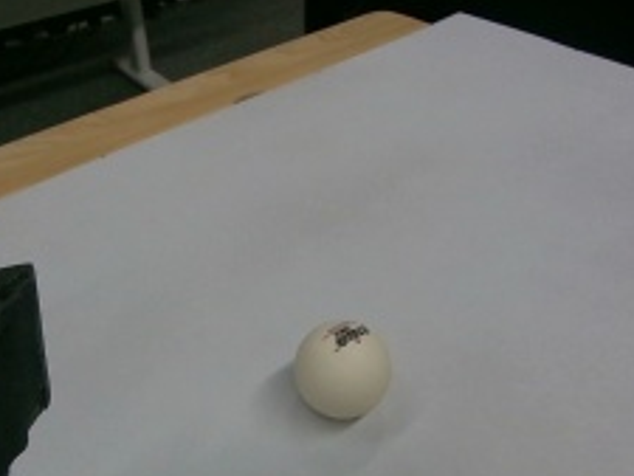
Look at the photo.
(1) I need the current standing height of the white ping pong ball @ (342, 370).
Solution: 3.9 centimetres
